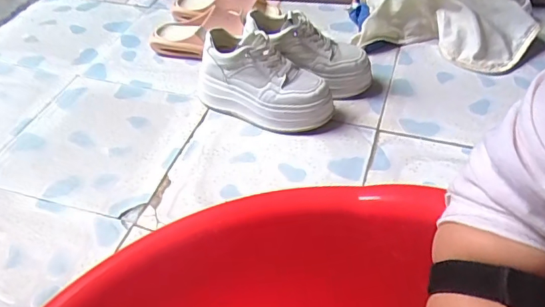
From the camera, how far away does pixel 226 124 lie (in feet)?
2.782

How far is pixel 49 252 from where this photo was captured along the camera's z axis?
0.670 metres

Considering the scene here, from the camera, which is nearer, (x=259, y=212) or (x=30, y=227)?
(x=259, y=212)

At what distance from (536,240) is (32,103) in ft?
2.944

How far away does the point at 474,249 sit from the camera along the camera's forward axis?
27.9 cm

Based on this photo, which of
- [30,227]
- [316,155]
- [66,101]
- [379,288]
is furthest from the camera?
[66,101]

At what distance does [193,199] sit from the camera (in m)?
0.729

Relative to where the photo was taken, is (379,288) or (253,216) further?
(379,288)

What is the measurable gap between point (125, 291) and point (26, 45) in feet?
2.772

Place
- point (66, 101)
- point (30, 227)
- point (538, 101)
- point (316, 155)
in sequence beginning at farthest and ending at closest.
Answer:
point (66, 101), point (316, 155), point (30, 227), point (538, 101)

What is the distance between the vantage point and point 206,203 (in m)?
0.727

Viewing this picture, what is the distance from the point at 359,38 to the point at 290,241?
0.655 metres

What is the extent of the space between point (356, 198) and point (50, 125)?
0.636 metres

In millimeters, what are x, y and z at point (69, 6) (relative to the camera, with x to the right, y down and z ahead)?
(-489, -354, 1167)

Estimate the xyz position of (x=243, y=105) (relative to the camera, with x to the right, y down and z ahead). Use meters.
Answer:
(-0.050, -0.083, 0.834)

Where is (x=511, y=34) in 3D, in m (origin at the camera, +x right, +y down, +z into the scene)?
(0.483, -0.241, 0.980)

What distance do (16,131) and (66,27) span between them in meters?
0.354

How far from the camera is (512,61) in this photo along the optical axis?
962 millimetres

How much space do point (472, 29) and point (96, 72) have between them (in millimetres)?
760

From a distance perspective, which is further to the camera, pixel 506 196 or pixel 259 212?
pixel 259 212

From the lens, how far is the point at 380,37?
1.023 m

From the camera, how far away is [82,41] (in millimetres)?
1063

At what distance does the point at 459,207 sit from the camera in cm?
29.9
